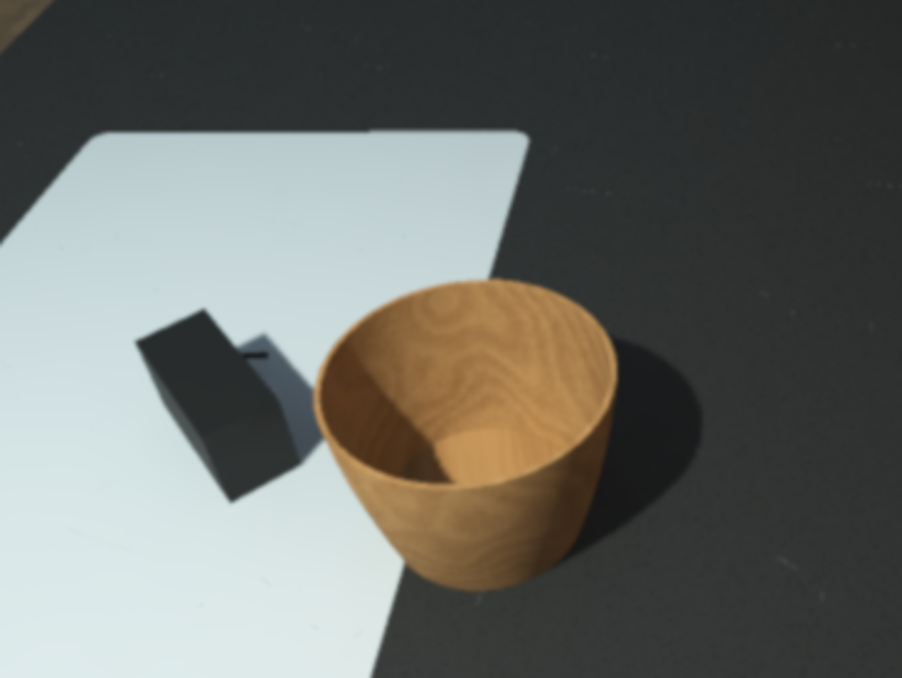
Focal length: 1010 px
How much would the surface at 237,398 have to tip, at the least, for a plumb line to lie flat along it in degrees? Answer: 90
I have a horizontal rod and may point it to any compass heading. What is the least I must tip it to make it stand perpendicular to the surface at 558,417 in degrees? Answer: 13
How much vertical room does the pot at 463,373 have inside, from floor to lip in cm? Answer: 8.2
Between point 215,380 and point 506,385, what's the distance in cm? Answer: 14.3
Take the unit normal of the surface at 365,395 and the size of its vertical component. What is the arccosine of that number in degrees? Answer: 81
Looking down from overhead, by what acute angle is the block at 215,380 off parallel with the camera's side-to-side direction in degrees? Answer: 57
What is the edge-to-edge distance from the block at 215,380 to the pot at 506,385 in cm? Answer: 4.3
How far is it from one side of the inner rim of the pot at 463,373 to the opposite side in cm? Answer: 12.2
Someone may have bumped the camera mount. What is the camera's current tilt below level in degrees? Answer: 40
